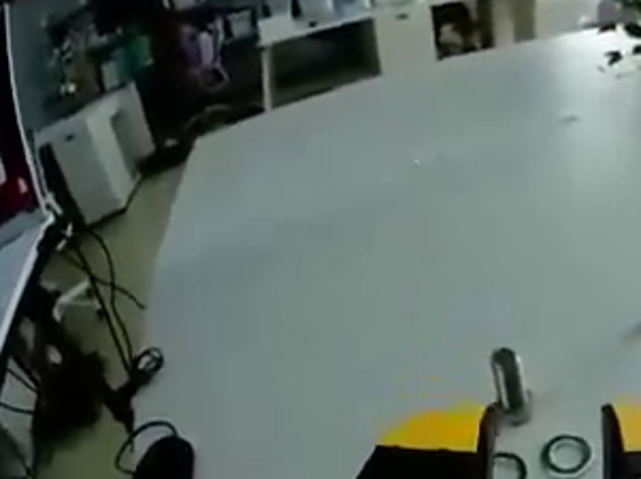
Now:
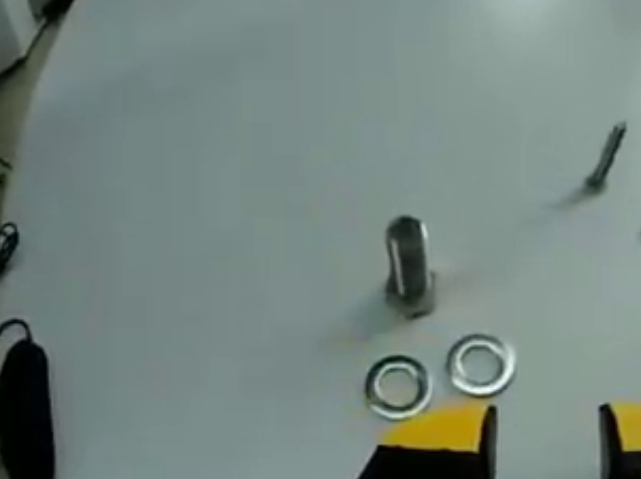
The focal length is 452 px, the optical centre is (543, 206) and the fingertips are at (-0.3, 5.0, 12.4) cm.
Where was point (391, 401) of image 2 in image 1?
out of view
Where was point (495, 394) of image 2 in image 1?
[578, 477]
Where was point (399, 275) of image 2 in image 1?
[503, 393]
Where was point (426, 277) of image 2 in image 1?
[523, 394]
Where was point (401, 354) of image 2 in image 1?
[505, 451]
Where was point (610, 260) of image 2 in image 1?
out of view
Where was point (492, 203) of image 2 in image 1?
[573, 336]
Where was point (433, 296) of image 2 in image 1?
[530, 409]
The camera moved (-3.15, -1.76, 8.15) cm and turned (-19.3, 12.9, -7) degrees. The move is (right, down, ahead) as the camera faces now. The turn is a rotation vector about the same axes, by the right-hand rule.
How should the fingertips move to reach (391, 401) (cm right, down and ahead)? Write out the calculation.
Same point in image 1: out of view, so can't triangulate
Estimated depth ≈ 21.2 cm
Right of the camera ≈ -7.9 cm
Down from the camera ≈ 10.2 cm
Offset = (right, down, depth) - fingertips = (-7.9, 10.2, 21.2) - (-0.3, 5.0, 12.4) = (-7.6, 5.2, 8.8) cm
Would the fingertips close on that exact spot? no
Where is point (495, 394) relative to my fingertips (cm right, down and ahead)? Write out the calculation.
Same point in image 1: (578, 477)
Lens distortion: too large to triangulate
Estimated depth ≈ 22.5 cm
Right of the camera ≈ -2.6 cm
Down from the camera ≈ 10.0 cm
Offset = (right, down, depth) - fingertips = (-2.6, 10.0, 22.5) - (-0.3, 5.0, 12.4) = (-2.3, 5.0, 10.1) cm
Would the fingertips close on that exact spot? no
